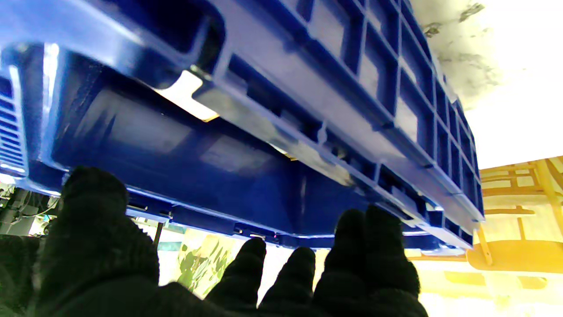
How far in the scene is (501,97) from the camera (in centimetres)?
23.9

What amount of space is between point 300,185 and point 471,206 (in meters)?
0.201

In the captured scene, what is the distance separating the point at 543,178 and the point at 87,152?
72.6cm

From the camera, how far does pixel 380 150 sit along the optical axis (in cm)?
9.5

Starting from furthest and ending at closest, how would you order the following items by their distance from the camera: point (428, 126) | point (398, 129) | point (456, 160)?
point (456, 160), point (428, 126), point (398, 129)

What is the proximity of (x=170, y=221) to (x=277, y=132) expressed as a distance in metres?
0.198

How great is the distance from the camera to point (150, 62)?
46 mm

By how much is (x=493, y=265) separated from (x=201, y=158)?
21.61 inches

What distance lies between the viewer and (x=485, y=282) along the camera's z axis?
43.2cm

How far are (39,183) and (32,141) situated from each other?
0.071 metres

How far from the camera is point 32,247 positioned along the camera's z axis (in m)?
0.262

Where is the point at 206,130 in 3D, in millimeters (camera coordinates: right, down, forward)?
(-80, -30, 257)

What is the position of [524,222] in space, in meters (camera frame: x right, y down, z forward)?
(0.459, 0.120, 0.452)

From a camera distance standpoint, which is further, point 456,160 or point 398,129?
point 456,160

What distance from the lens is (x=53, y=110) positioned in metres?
0.096

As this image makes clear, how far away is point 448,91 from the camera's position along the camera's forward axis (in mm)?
159

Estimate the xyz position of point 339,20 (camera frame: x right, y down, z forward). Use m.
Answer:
(0.019, -0.046, 0.084)

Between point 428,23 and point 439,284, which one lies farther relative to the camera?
point 439,284

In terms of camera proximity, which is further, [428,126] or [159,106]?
[159,106]

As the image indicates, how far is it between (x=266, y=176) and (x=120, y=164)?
0.518 ft

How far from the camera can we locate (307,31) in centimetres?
6.5

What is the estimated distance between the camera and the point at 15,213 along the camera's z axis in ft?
2.499

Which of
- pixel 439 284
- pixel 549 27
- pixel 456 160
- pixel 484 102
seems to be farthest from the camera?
pixel 439 284
